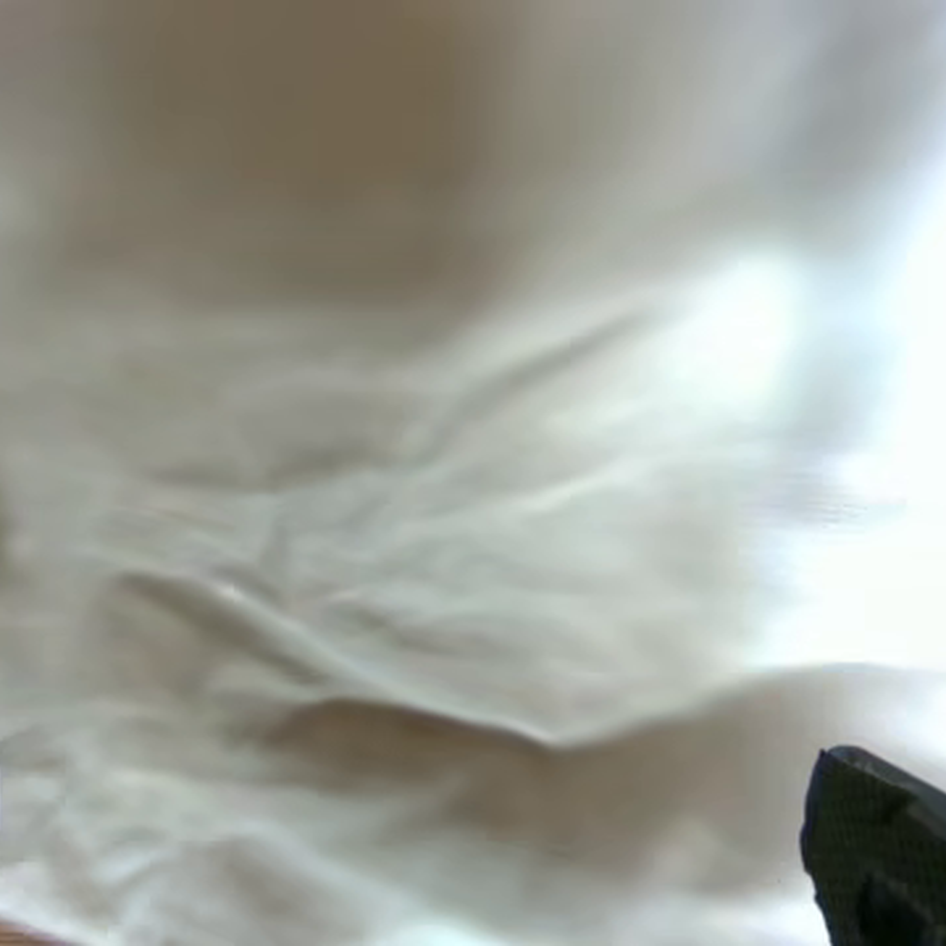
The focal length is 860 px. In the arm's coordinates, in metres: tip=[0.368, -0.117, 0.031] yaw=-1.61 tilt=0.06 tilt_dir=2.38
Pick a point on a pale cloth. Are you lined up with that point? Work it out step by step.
Pale cloth: pixel (224, 377)
Spot straight below the gripper: (410, 586)
Error right in the image ≈ -0.024 m
Error up in the image ≈ 0.033 m
Image right, in the arm's axes = (cos(yaw), sin(yaw)) = (cos(-1.61), sin(-1.61)) = (-0.039, -0.999)
Image up, in the arm's axes = (-sin(yaw), cos(yaw)) = (0.999, -0.039)
Move = error right * image right + error up * image up = -0.024 * (-0.039, -0.999) + 0.033 * (0.999, -0.039) = (0.034, 0.023) m
New position = tip + move = (0.368, -0.117) + (0.034, 0.023) = (0.402, -0.094) m
Distance to move = sqrt(0.034^2 + 0.023^2) = 0.041 m
Lined up (within 0.02 m)? 0.041 >= 0.02, so no
